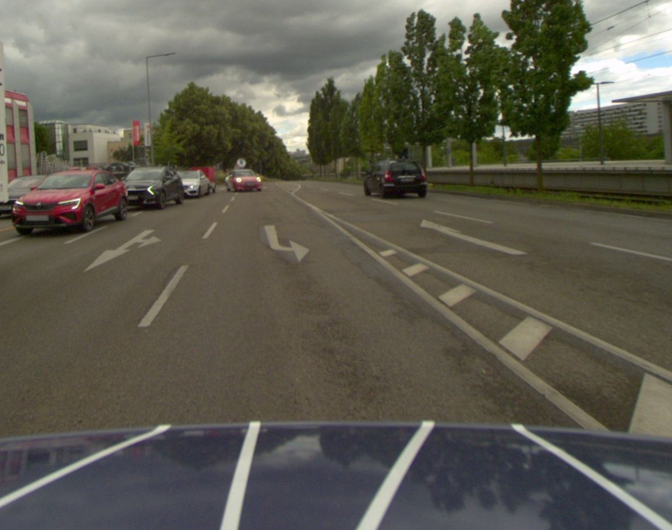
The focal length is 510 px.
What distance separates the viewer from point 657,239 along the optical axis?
10657 mm

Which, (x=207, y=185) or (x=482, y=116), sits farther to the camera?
(x=207, y=185)

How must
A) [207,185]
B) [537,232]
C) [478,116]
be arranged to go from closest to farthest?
[537,232] → [478,116] → [207,185]

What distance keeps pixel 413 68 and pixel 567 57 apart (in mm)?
11292

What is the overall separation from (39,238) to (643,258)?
12406 mm

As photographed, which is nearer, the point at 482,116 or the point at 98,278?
the point at 98,278

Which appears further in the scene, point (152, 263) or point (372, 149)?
point (372, 149)

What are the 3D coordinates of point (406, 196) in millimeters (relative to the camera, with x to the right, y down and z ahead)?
(2522, -2644, 19776)

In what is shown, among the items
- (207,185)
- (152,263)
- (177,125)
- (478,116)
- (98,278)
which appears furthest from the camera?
(177,125)

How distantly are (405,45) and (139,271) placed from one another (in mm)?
24947

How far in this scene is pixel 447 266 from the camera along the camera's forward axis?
847cm

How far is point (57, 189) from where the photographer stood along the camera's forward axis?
13.1 meters

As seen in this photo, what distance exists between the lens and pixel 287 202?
2221 cm

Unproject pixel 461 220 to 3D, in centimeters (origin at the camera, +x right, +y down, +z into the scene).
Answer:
(323, -129, 1438)

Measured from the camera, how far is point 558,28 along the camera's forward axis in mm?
17229

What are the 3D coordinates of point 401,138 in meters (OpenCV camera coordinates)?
(4.12, -8.31, 33.54)

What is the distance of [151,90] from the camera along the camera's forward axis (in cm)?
3949

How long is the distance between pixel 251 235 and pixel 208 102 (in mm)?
45246

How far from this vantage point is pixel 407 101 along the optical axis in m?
29.6

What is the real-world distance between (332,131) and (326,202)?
3018cm

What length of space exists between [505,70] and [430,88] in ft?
31.7

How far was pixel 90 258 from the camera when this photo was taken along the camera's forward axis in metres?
9.29

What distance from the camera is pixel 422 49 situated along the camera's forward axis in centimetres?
2746
